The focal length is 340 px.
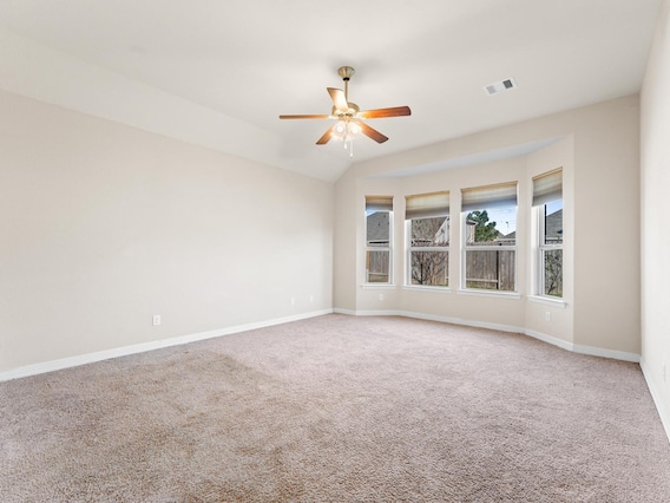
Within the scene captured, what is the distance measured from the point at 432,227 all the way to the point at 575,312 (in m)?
2.73

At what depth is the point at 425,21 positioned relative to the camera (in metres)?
2.65

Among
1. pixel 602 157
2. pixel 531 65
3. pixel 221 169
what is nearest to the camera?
pixel 531 65

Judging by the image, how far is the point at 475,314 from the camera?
5.44 metres

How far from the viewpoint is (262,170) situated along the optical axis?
5404 mm

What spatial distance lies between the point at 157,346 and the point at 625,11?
5470 mm

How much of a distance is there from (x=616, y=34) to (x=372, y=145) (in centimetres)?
325

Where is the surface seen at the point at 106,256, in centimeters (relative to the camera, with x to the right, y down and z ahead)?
(-250, 6, 376)

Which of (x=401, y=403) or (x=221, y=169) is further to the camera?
(x=221, y=169)

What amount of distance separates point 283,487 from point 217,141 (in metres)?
4.21

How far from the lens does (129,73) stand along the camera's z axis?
3444 mm

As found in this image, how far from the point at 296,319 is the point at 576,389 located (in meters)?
4.05

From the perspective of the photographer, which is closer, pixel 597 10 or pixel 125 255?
pixel 597 10

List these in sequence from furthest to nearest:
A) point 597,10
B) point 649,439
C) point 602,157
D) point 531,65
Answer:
point 602,157 > point 531,65 > point 597,10 > point 649,439

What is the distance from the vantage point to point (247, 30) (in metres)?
2.77

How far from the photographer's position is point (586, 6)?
247 centimetres

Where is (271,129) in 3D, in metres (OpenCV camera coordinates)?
(-0.90, -1.74, 4.86)

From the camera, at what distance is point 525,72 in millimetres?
3340

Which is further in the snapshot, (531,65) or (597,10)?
(531,65)

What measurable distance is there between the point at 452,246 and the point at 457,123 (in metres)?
2.07

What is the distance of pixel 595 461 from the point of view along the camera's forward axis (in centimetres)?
190

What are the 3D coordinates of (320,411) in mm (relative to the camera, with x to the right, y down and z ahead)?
(-107, 1177, 2506)

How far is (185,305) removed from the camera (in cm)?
444
